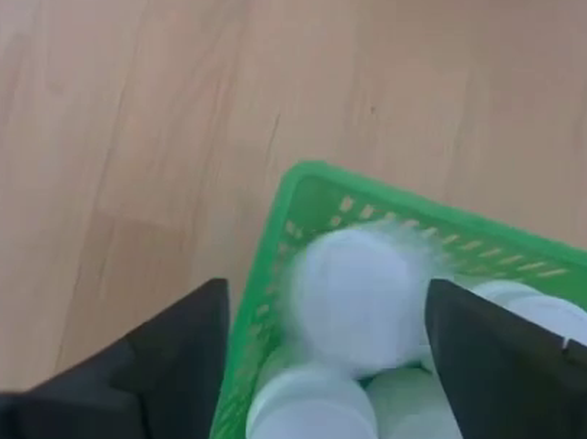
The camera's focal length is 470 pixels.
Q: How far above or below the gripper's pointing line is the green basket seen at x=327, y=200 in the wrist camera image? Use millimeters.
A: 14 millimetres up in the wrist view.
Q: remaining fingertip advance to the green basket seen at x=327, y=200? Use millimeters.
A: 45 millimetres.
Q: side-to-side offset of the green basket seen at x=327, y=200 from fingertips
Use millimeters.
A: Maybe 4 millimetres to the right.
